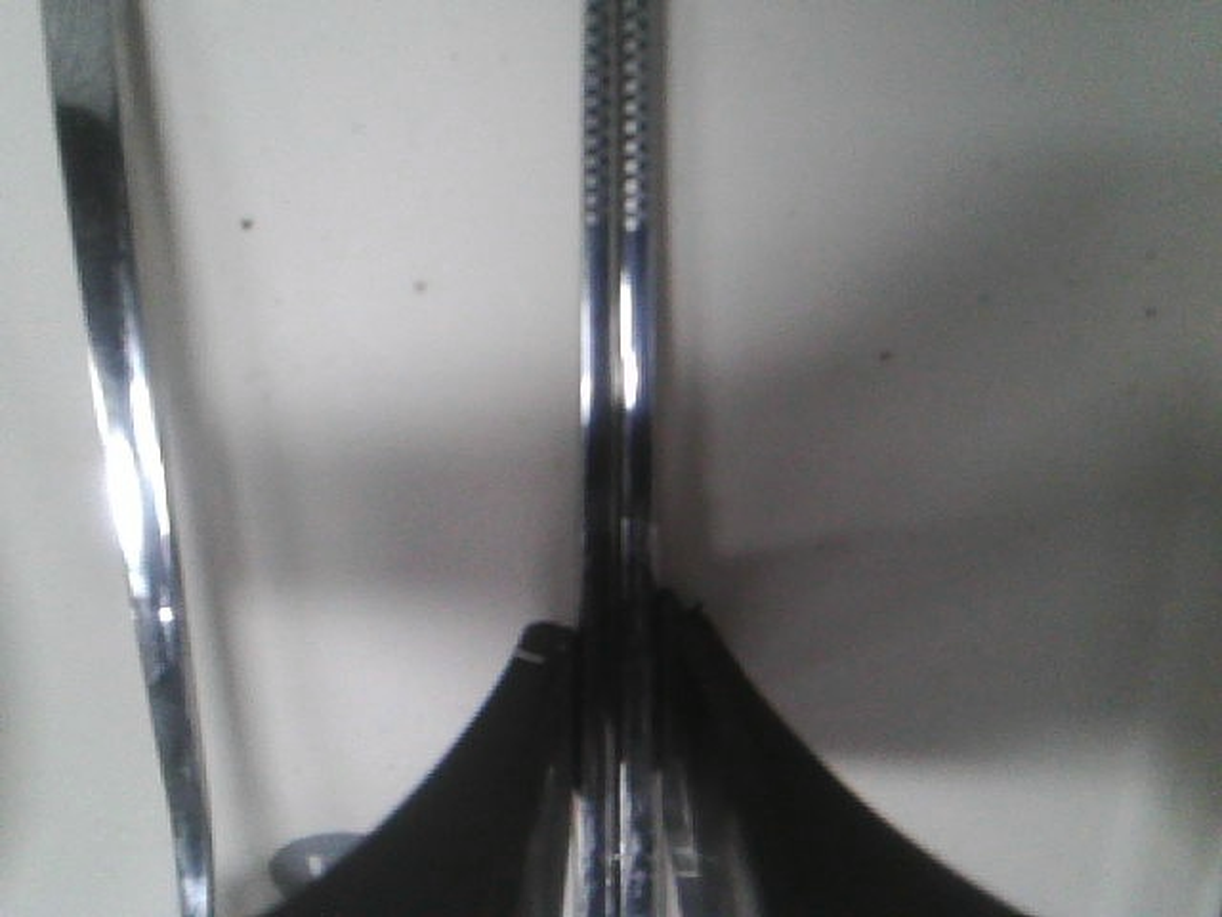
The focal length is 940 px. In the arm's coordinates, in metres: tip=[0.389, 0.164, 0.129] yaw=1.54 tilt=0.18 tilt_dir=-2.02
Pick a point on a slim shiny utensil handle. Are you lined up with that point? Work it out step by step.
Slim shiny utensil handle: at (86, 42)
Where the gripper would land: (633, 678)
Gap right in the picture ≈ -0.059 m
Gap up in the picture ≈ 0.077 m
Picture right, in the arm's axes = (cos(yaw), sin(yaw)) = (cos(1.54), sin(1.54)) = (0.031, 1.000)
Picture up, in the arm's axes = (-sin(yaw), cos(yaw)) = (-1.000, 0.031)
Move = gap right × picture right + gap up × picture up = -0.059 × (0.031, 1.000) + 0.077 × (-1.000, 0.031) = (-0.079, -0.057) m
Goal = tip + move = (0.389, 0.164) + (-0.079, -0.057) = (0.310, 0.107) m
Length of the move = √((-0.079)² + (-0.057)²) = 0.097 m
Lined up (within 0.02 m)? 0.097 ≥ 0.02, so no
